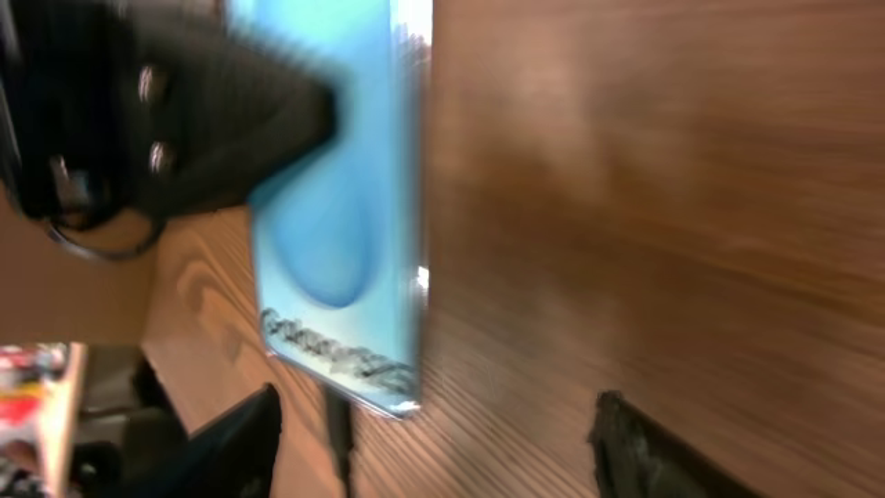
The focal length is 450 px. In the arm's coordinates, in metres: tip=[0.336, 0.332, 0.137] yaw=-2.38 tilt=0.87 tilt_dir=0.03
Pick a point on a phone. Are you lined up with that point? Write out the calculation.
Phone: pixel (342, 274)
Where the gripper would land if lowered straight down: (651, 351)
Error right in the picture: about -0.034 m
Error up in the picture: about 0.030 m
Picture right, in the arm's axes = (cos(yaw), sin(yaw)) = (cos(-2.38), sin(-2.38)) = (-0.724, -0.690)
Picture up, in the arm's axes = (-sin(yaw), cos(yaw)) = (0.690, -0.724)
Move = error right * picture right + error up * picture up = -0.034 * (-0.724, -0.690) + 0.030 * (0.690, -0.724) = (0.045, 0.002) m
Goal = tip + move = (0.336, 0.332) + (0.045, 0.002) = (0.381, 0.334) m
Distance to move = sqrt(0.045^2 + 0.002^2) = 0.045 m
Lined up (within 0.02 m)? 0.045 >= 0.02, so no
